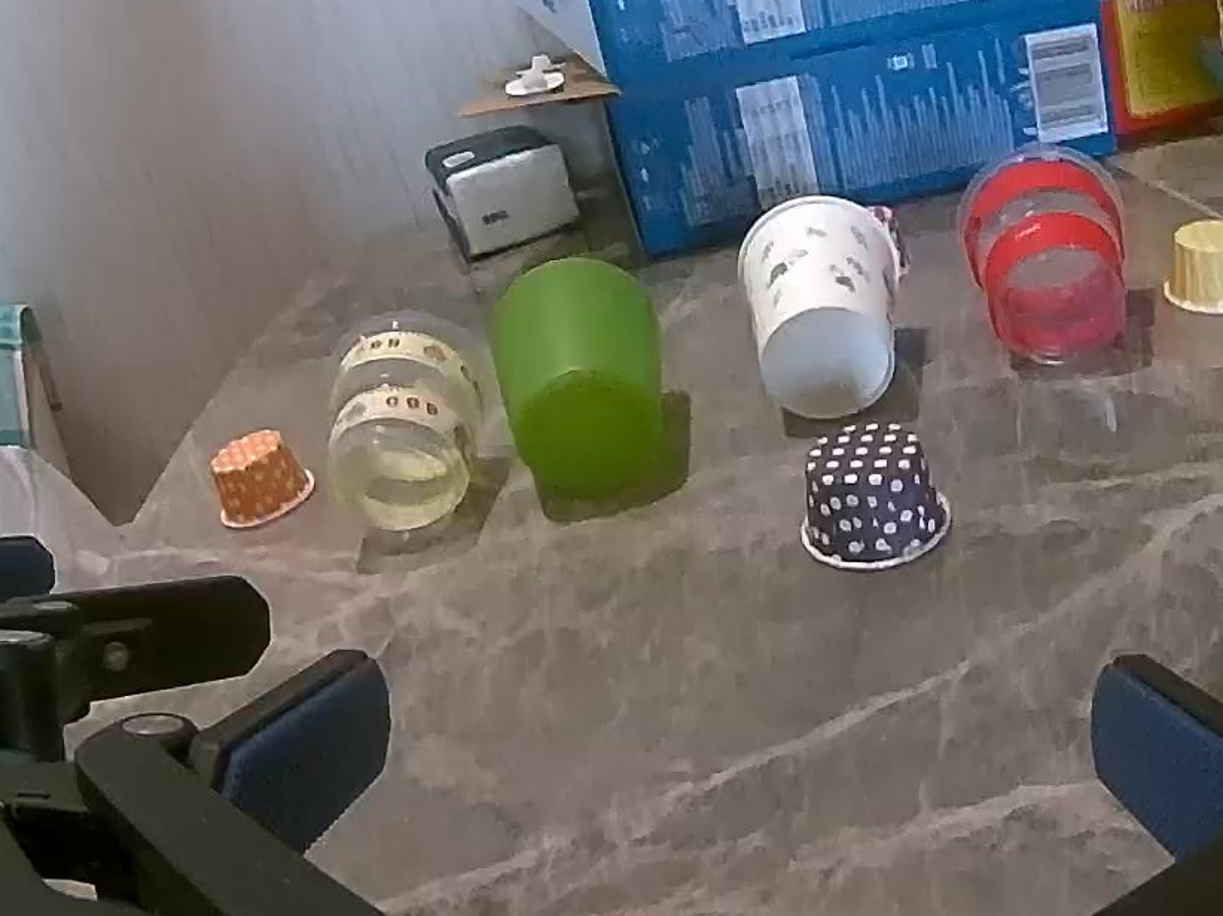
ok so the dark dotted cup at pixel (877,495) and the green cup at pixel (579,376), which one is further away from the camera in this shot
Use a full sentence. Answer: Checking the dark dotted cup at pixel (877,495) against the green cup at pixel (579,376), the farther from the camera turns out to be the green cup.
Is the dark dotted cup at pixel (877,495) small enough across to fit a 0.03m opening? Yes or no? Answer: No.
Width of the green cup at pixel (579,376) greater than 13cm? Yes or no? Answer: No.
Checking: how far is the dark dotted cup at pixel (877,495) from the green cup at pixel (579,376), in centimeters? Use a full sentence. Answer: The vector from the dark dotted cup at pixel (877,495) to the green cup at pixel (579,376) has a length of 12.1cm.
